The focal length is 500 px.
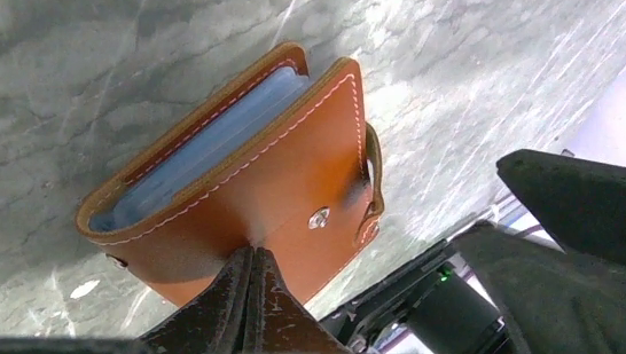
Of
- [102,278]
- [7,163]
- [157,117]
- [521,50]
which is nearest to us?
[7,163]

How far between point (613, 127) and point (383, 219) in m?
0.406

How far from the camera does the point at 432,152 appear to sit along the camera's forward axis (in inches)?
10.42

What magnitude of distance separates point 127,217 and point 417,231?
25.3cm

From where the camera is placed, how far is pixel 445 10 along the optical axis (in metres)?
0.183

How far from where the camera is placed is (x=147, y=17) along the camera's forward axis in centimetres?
9.9

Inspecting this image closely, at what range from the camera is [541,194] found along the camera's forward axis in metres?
0.187

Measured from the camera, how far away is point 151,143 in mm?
120

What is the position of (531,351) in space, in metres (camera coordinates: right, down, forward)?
(0.067, 0.054, 0.154)

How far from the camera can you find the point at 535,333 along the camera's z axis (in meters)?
0.151

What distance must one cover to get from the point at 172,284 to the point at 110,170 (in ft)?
0.123

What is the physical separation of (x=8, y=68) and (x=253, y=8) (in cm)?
5.6

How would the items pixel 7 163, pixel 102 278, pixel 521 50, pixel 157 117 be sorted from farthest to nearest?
pixel 521 50, pixel 102 278, pixel 157 117, pixel 7 163

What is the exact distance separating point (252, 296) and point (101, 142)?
4.9 centimetres

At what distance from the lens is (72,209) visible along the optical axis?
0.376ft

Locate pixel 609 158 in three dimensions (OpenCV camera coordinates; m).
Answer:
(0.327, -0.020, 0.574)

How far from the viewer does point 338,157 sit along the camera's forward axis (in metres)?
0.147

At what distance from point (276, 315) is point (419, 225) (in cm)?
25.5

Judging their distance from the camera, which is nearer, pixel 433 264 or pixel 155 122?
pixel 155 122

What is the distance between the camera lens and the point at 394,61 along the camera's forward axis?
0.586ft

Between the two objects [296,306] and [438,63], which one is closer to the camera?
[296,306]

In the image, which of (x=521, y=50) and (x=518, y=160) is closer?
(x=518, y=160)

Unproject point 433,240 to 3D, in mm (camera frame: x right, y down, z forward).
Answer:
(94, 50, 393)
